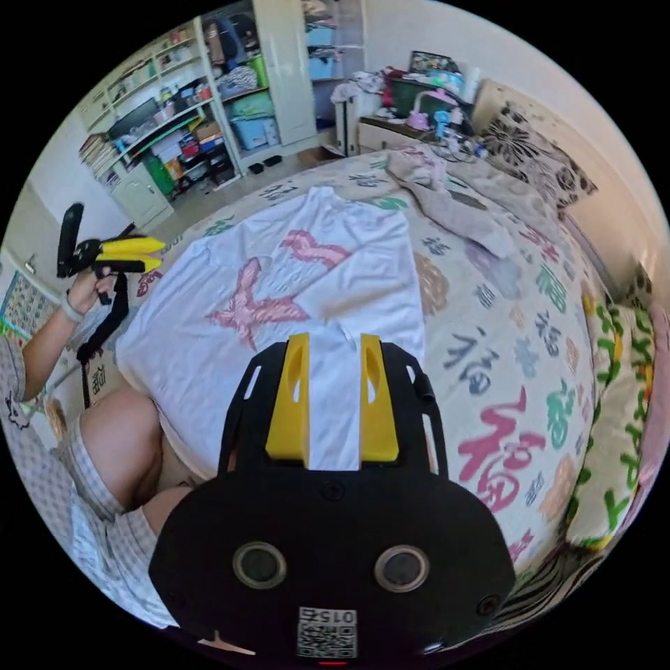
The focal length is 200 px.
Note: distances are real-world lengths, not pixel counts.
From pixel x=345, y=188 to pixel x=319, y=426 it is 0.57 m.
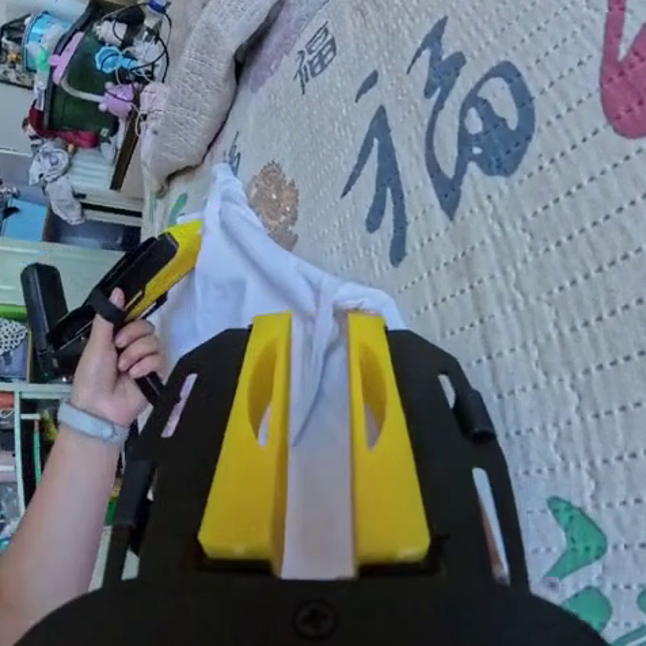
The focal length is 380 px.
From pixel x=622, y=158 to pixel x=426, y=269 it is 0.08 m.
